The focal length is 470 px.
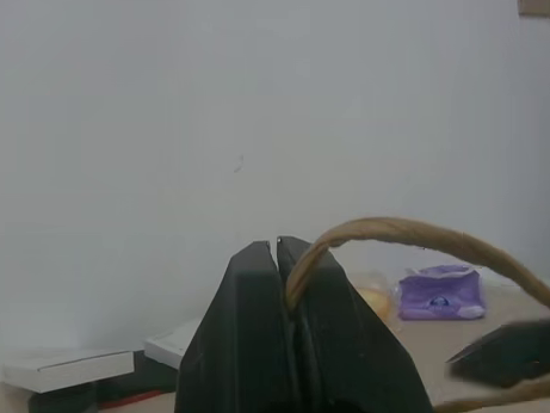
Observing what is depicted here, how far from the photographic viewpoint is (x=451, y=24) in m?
0.850

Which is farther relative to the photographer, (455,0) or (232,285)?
(455,0)

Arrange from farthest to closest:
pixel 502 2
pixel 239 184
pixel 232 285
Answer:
pixel 502 2
pixel 239 184
pixel 232 285

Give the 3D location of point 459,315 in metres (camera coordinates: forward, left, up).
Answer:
(0.662, -0.253, -0.151)

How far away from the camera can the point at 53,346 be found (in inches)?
22.65

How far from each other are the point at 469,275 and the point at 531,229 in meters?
0.340

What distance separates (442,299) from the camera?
0.684m

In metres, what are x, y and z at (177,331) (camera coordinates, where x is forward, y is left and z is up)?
(0.590, 0.126, -0.161)

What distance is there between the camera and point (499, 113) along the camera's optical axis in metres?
0.900

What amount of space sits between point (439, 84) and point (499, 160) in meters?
0.190

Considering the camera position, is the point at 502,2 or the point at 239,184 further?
the point at 502,2

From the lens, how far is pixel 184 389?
6.1 centimetres

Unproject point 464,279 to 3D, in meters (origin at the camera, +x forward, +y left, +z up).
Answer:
(0.691, -0.269, -0.106)

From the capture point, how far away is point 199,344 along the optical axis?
0.212 ft

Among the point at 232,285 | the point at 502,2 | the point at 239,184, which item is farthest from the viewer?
the point at 502,2

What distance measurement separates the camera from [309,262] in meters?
0.073

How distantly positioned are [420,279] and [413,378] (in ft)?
2.202

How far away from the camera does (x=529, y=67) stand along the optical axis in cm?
93.0

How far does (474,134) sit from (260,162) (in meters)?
0.417

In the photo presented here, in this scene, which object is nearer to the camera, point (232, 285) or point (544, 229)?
point (232, 285)

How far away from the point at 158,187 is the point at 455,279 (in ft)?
1.444

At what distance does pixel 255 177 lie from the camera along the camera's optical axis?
703 millimetres

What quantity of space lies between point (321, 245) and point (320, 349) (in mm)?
19
